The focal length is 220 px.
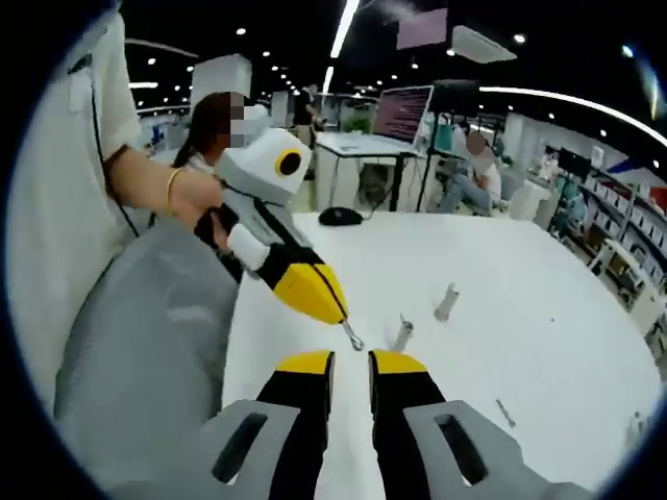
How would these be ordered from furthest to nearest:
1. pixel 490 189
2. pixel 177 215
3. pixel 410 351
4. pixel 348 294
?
pixel 490 189 > pixel 348 294 > pixel 410 351 > pixel 177 215

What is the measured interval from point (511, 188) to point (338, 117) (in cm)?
379.1

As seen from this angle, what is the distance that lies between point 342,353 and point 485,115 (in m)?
6.52

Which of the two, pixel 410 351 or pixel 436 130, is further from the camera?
pixel 436 130

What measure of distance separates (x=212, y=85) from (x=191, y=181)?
455.2cm

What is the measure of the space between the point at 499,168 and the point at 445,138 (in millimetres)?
1239

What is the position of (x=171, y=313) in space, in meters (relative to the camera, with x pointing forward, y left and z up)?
(0.214, 0.224, -0.077)

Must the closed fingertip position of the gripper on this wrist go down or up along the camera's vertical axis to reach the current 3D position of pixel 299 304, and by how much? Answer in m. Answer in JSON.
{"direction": "up", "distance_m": 0.028}

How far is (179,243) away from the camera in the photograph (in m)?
0.25

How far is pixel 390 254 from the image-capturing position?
45.3 cm

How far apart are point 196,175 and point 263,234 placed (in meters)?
0.11

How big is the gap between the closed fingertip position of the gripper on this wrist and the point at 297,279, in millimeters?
58

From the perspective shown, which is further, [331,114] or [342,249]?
[331,114]

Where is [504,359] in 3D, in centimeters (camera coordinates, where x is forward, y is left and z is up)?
(23.7, -24.1, -15.9)

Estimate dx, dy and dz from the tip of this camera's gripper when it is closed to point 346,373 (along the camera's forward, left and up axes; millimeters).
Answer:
(110, 1, -80)

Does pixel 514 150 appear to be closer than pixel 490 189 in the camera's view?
No

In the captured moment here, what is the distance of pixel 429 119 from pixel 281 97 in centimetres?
427.9

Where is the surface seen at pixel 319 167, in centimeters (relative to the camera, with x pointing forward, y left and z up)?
(200.8, 23.8, 83.7)

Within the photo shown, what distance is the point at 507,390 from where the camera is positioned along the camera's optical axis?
0.20m

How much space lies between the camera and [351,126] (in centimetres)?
292.4

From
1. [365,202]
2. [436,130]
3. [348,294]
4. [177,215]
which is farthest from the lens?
[365,202]

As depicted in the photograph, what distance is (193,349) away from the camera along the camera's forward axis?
0.23m

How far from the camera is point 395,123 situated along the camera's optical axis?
2.262 feet

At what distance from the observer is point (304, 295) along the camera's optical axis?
13.9cm

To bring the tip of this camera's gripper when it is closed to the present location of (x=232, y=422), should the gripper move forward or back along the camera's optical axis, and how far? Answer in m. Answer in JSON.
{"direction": "back", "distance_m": 0.082}

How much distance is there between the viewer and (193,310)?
25.0 cm

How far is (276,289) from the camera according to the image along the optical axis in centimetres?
14.3
